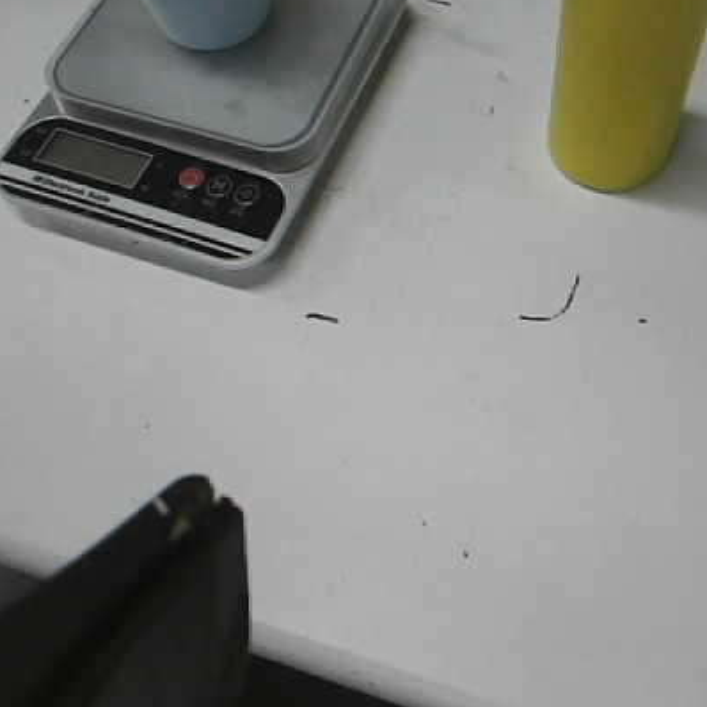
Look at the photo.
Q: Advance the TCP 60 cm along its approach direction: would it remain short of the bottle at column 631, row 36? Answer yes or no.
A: No.
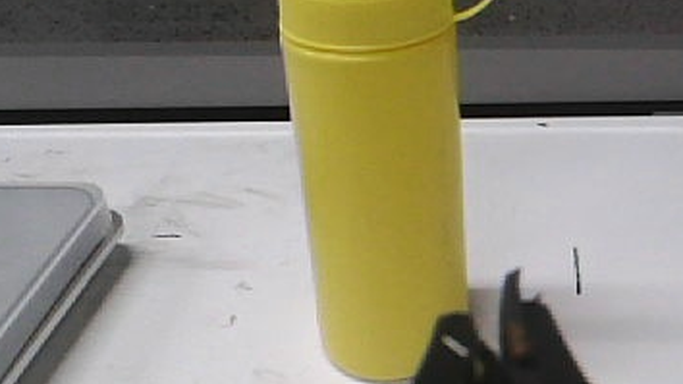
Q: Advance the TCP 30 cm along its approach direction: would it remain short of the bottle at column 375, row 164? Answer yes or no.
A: No.
